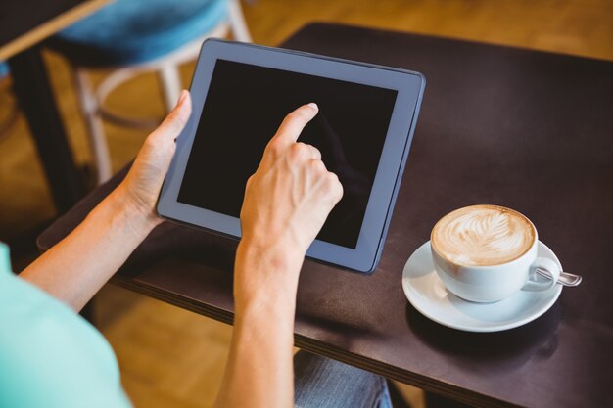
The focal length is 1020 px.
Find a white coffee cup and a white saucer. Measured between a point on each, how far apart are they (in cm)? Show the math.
White coffee cup: pixel (489, 253), depth ~ 94.0 cm
White saucer: pixel (469, 311), depth ~ 96.2 cm
Offset in the image plane ~ 5.7 cm
Depth offset = 96.2 - 94.0 = 2.2 cm
Straight-line distance = sqrt(offset in the image plane**2 + depth offset**2) = sqrt(5.7**2 + 2.2**2) = 6.1 cm
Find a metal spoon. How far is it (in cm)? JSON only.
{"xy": [562, 278], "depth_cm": 95.3}
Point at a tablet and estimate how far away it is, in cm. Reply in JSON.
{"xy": [337, 131], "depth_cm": 102.9}
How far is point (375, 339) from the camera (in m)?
0.968
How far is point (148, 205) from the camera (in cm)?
110.8
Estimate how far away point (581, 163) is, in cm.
112.5
